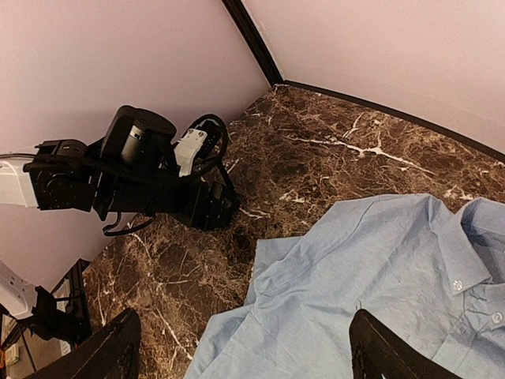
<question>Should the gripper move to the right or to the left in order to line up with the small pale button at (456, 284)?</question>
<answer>right</answer>
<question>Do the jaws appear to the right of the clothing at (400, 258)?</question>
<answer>no</answer>
